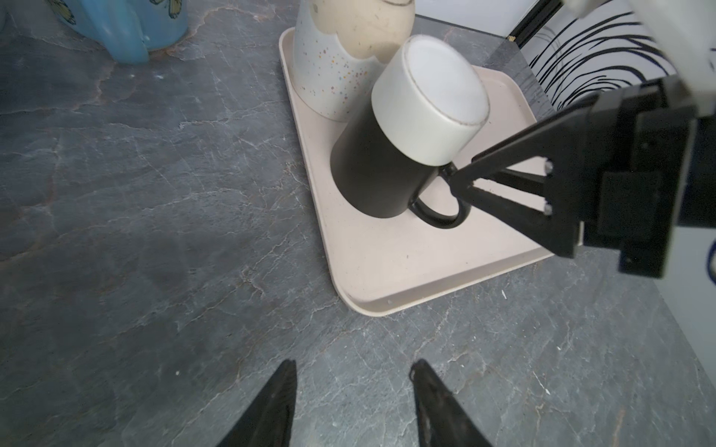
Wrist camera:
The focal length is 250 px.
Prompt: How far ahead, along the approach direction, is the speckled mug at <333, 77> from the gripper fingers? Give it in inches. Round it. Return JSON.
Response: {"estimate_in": 7}

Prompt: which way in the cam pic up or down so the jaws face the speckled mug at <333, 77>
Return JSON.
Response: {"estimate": "up"}

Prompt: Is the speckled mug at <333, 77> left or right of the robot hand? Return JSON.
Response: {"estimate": "left"}

